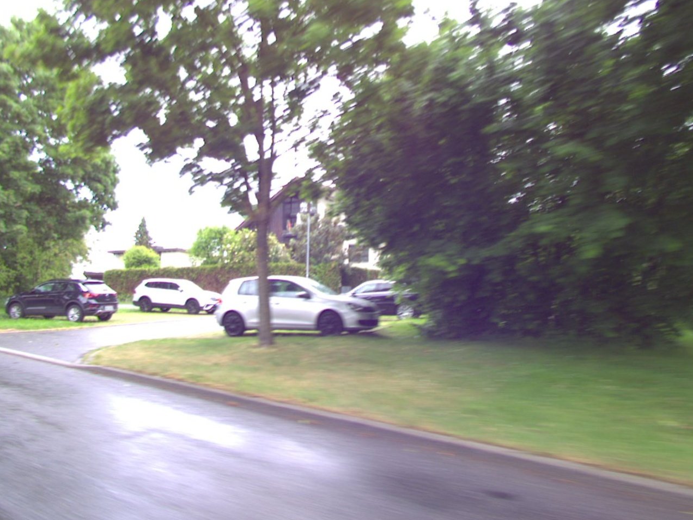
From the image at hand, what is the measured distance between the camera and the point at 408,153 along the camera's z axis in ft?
34.9

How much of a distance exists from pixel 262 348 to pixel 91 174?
50.2ft

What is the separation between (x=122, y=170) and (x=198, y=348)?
53.0ft

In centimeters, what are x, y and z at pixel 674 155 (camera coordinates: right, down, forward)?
(493, -153, 854)

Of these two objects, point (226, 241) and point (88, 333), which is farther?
point (226, 241)

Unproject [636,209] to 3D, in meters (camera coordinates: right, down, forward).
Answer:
(4.51, -0.77, 8.79)

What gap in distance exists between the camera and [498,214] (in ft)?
37.1

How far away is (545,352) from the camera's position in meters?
9.87

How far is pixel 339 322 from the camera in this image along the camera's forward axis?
1225 cm

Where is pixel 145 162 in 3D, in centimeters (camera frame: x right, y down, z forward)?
(-431, -203, 1145)

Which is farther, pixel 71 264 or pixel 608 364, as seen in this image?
pixel 71 264

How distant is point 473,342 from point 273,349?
427 cm

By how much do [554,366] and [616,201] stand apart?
2.71 metres

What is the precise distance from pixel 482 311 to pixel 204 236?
3330cm

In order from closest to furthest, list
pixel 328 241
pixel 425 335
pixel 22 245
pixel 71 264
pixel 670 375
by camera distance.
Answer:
1. pixel 670 375
2. pixel 425 335
3. pixel 22 245
4. pixel 71 264
5. pixel 328 241

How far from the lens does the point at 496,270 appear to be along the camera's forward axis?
11.5 meters

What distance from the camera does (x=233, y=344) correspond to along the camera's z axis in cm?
1066

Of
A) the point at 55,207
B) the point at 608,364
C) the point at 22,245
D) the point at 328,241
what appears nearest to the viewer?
the point at 608,364

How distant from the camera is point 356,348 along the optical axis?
33.1 ft

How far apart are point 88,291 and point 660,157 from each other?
17.4 meters

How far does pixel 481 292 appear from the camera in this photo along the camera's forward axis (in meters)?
11.2

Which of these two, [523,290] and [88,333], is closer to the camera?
[523,290]

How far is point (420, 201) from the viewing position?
36.5 feet
